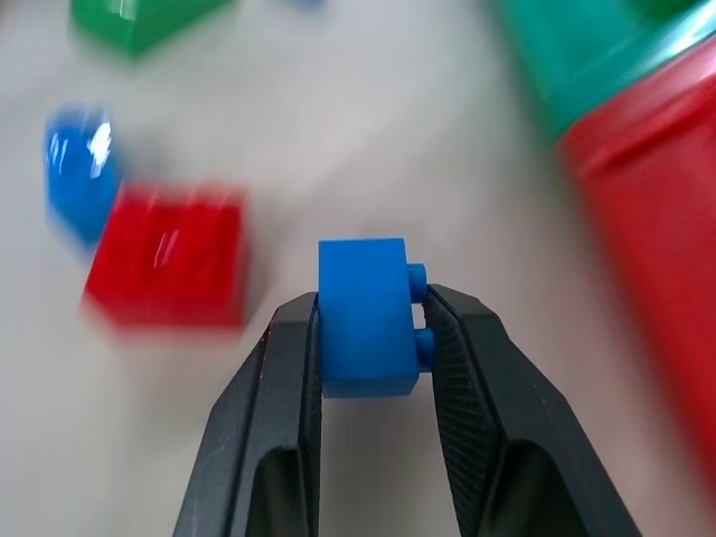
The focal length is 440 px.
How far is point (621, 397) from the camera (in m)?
0.103
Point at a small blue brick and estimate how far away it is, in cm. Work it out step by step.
Location: (368, 319)
Opposite edges: (373, 239), (378, 398)
Apparent span = √((378 − 373)² + (398 − 239)²) = 159 px
Actual span ≈ 3.5 cm
Depth = focal length × actual span ÷ apparent span = 440 × 3.5 ÷ 159 = 9.7 cm
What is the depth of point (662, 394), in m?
0.104
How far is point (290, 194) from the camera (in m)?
0.138
